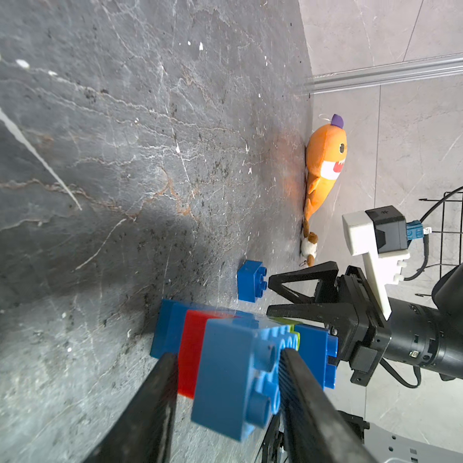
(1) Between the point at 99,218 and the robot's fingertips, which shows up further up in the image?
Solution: the point at 99,218
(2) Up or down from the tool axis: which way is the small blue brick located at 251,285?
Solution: down
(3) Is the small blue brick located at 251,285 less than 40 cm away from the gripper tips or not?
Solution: yes
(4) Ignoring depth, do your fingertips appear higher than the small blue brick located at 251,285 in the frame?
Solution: no
